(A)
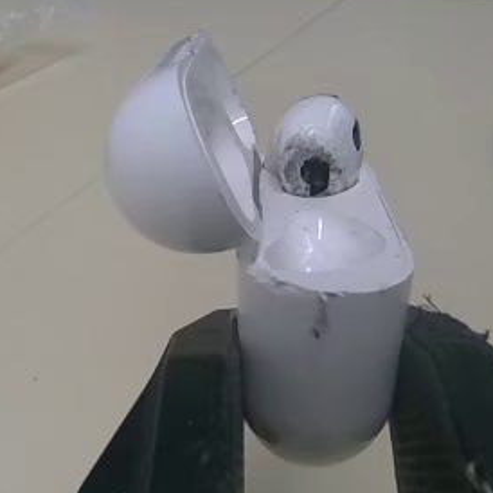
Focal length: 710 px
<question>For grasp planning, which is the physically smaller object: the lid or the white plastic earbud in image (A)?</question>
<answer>white plastic earbud</answer>
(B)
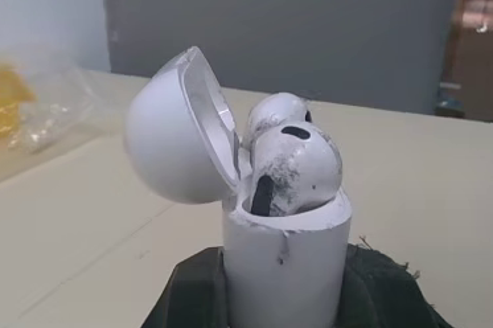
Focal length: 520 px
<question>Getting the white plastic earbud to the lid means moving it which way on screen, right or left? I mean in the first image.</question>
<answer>left</answer>
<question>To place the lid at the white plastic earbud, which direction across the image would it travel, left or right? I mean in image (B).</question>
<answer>right</answer>
